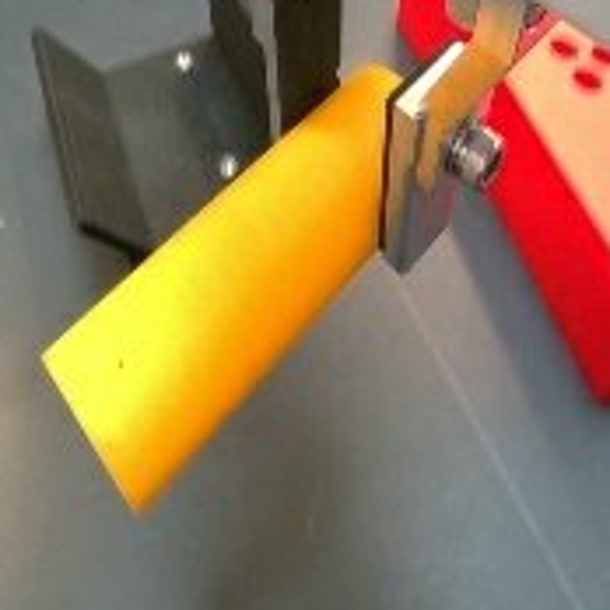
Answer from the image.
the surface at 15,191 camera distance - 29.1 cm
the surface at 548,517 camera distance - 20.8 cm
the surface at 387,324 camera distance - 25.0 cm
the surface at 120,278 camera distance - 26.4 cm
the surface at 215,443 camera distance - 22.5 cm
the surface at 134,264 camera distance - 26.6 cm
